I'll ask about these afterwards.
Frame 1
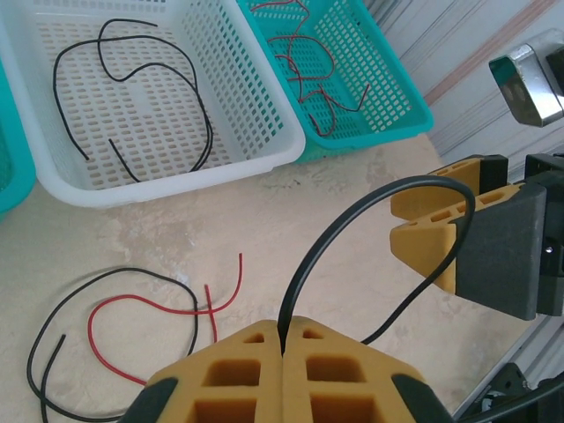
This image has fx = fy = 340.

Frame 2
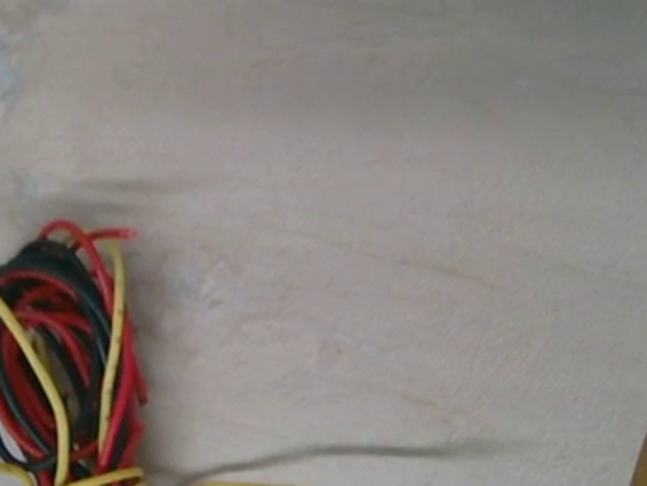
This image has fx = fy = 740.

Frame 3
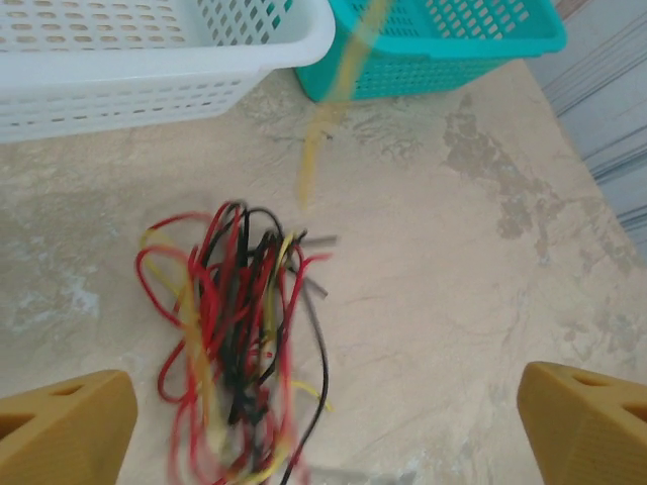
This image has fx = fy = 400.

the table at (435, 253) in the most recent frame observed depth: 34 centimeters
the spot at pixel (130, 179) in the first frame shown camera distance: 39 centimeters
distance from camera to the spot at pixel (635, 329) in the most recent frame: 43 centimeters
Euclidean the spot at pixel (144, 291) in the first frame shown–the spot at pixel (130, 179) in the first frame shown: 13 centimeters
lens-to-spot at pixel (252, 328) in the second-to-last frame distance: 26 centimeters
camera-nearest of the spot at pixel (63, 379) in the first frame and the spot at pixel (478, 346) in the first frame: the spot at pixel (63, 379) in the first frame
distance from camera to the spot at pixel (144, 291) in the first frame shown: 35 centimeters
